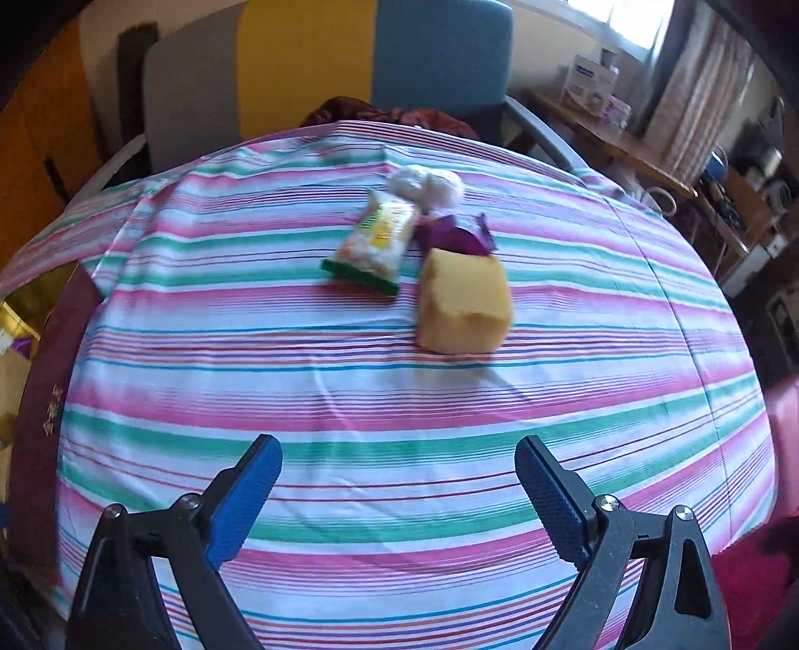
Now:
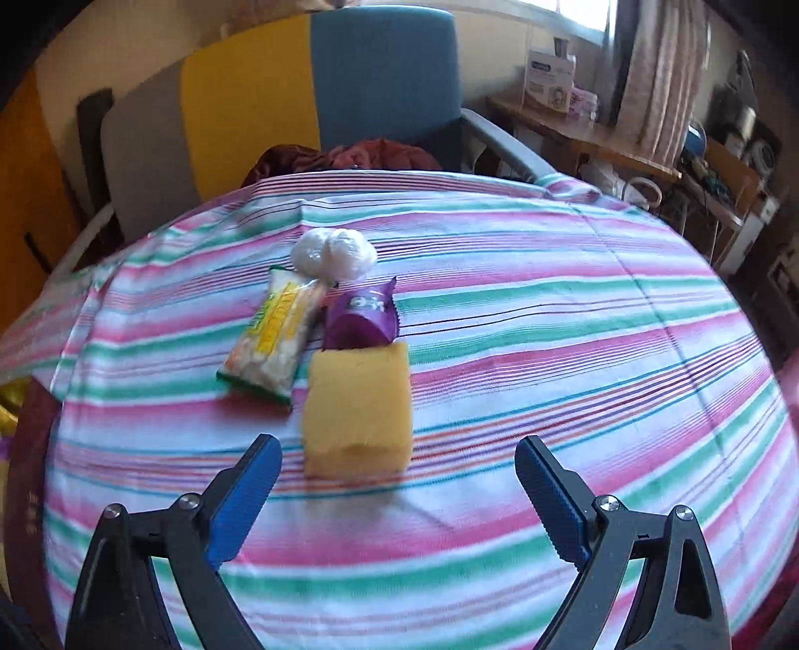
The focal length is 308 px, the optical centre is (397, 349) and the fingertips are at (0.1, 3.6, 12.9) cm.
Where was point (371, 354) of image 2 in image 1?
[477, 258]
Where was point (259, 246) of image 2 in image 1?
[345, 173]
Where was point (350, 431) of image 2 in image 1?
[471, 304]
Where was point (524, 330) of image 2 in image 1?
[571, 274]
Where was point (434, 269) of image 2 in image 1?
[502, 218]
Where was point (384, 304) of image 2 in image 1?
[481, 228]
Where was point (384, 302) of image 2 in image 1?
[481, 227]
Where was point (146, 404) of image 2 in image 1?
[228, 288]
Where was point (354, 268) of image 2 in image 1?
[452, 199]
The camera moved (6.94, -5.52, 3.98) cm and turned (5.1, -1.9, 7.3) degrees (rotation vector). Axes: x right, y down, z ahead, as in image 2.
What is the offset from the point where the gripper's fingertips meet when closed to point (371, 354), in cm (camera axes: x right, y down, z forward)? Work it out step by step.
In image 1: (477, 258)
Lens distortion: small
Without the rotation = (477, 258) rotated by (-5.1, 1.9, -7.3) degrees = (476, 277)
Disparity in x = 476 - 371 = 105 px
Pixels from centre = 476 - 397 = 79 px
Depth = (focal length * move right - pixels from centre * move ahead) / disparity = (308 * 6.94 - 79 * 3.98) / 105 = (2137.52 - 314.42) / 105 = 1823.1 / 105 = 17.4 cm
Right of the camera = (x - centre x) * depth / focal length = (371 - 397) * 17.4 / 308 = -1.5 cm
Down from the camera = (y - centre y) * depth / focal length = (354 - 349) * 17.4 / 308 = 0.3 cm
Offset = (right, down, depth) - fingertips = (-1.5, 0.3, 17.4) - (0.1, 3.6, 12.9) = (-1.6, -3.3, 4.5) cm
Between the fingers? no
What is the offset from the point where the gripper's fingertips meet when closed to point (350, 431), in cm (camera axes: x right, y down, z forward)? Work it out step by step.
In image 1: (471, 304)
Lens distortion: small
Without the rotation = (471, 304) rotated by (-5.1, 1.9, -7.3) degrees = (476, 322)
Disparity in x = 476 - 350 = 126 px
Pixels from centre = 476 - 397 = 79 px
Depth = (focal length * move right - pixels from centre * move ahead) / disparity = (308 * 6.94 - 79 * 3.98) / 126 = (2137.52 - 314.42) / 126 = 1823.1 / 126 = 14.5 cm
Right of the camera ≈ -2.3 cm
Down from the camera ≈ 4.0 cm
Offset = (right, down, depth) - fingertips = (-2.3, 4.0, 14.5) - (0.1, 3.6, 12.9) = (-2.4, 0.4, 1.6) cm
Between the fingers? maybe
